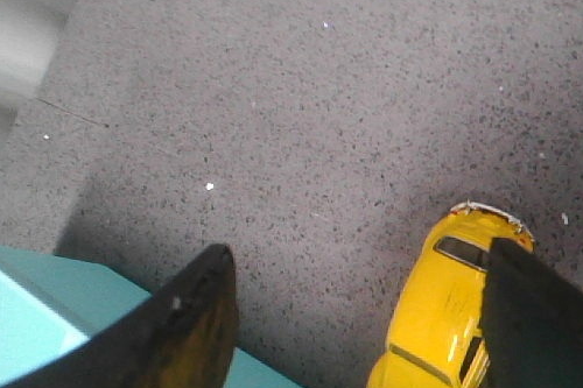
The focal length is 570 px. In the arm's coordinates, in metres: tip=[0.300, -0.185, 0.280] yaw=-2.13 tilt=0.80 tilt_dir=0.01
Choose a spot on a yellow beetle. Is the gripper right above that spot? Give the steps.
Yellow beetle: at (427, 376)
Where the gripper would land: (521, 321)
Error right in the image ~ -0.032 m
Error up in the image ~ -0.022 m
Image right, in the arm's axes = (cos(yaw), sin(yaw)) = (cos(-2.13), sin(-2.13)) = (-0.531, -0.848)
Image up, in the arm's axes = (-sin(yaw), cos(yaw)) = (0.848, -0.531)
Move = error right * image right + error up * image up = -0.032 * (-0.531, -0.848) + (-0.022) * (0.848, -0.531) = (-0.002, 0.039) m
New position = tip + move = (0.300, -0.185) + (-0.002, 0.039) = (0.298, -0.146) m
Length of the move = sqrt((-0.002)**2 + 0.039**2) = 0.039 m
Lined up (within 0.02 m)? 0.039 >= 0.02, so no
